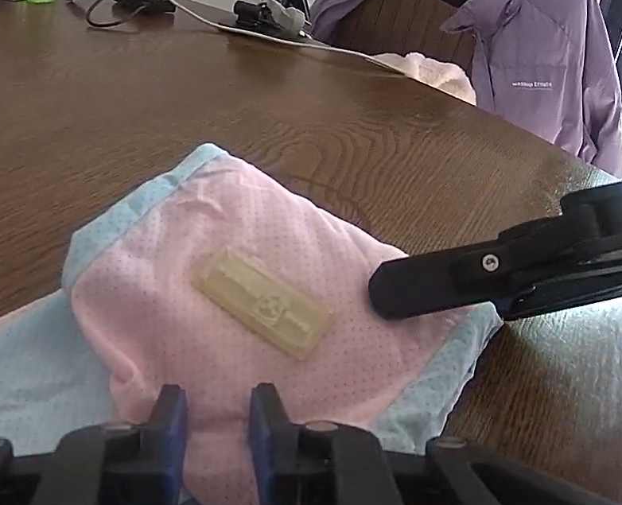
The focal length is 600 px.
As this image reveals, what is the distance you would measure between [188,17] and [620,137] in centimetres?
71.3

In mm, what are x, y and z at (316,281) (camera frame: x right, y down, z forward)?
(2, 9, 192)

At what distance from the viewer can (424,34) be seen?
3.090 feet

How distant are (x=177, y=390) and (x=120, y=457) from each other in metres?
0.036

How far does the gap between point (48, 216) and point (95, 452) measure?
184 millimetres

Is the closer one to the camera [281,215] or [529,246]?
[529,246]

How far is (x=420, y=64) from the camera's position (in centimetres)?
76.1

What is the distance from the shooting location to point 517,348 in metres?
0.249

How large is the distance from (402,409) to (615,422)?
124 millimetres

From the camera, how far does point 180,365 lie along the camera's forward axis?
0.159 m

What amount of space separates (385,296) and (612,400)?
13.3 centimetres

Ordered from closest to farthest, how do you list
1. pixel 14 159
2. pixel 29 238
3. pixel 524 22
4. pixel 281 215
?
pixel 281 215 → pixel 29 238 → pixel 14 159 → pixel 524 22

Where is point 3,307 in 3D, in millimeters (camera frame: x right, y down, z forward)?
(-109, 20, 190)

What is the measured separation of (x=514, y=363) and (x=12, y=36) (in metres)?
0.470

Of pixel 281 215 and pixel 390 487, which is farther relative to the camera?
pixel 281 215

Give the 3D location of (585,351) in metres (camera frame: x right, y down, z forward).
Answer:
(0.134, 0.046, 0.262)

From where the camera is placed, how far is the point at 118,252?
0.579 feet

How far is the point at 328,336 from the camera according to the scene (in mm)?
180

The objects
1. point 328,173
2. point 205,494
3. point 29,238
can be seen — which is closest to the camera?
point 205,494

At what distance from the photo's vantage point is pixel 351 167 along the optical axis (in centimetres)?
36.1

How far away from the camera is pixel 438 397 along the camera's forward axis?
174mm

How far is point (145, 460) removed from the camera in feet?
0.302
